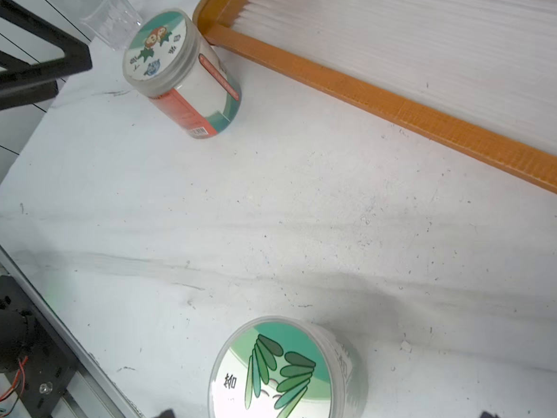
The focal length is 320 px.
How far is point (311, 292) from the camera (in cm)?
28.1
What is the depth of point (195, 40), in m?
0.31
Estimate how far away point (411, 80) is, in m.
0.30
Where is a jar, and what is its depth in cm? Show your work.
Position in the image: (174, 69)
Opposite edges: (155, 105), (211, 49)
Apparent size = √((211 - 155)² + (105 - 49)²) = 79 px
True size ≈ 7.8 cm
Distance from the camera = focal length · true size / apparent size = 320 · 7.8 / 79 = 31.6 cm
